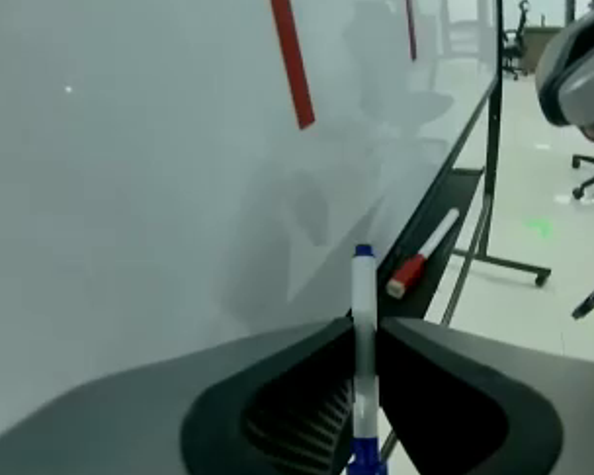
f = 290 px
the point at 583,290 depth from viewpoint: 88 cm
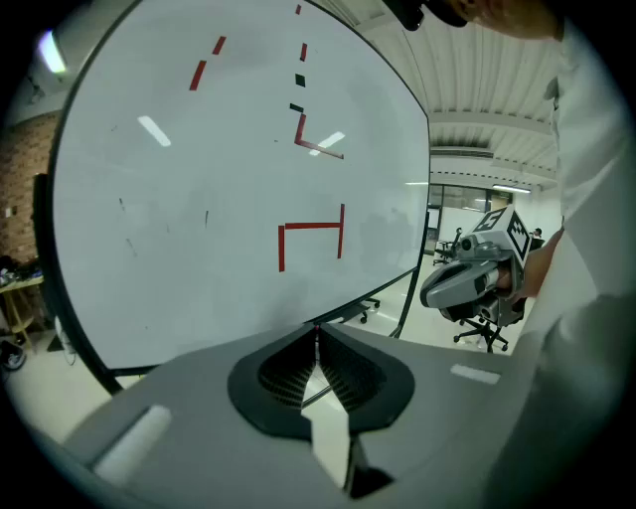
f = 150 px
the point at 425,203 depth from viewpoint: 73 cm
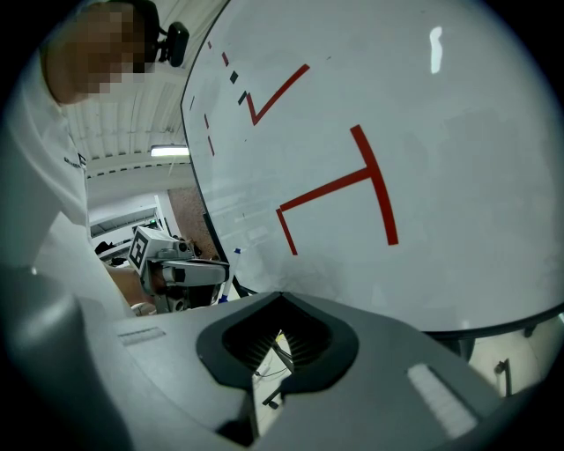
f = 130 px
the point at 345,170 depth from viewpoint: 12 cm
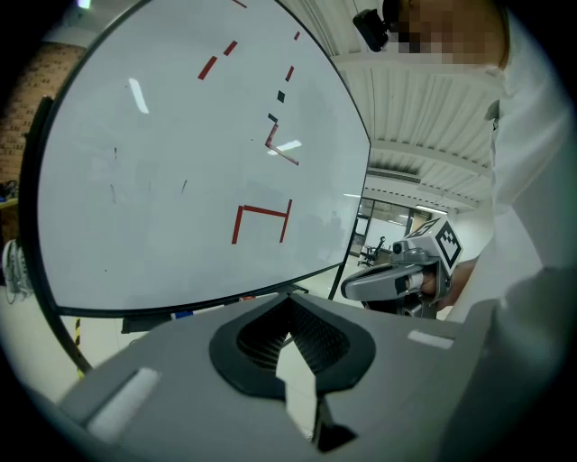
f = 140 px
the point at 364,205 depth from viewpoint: 400 cm
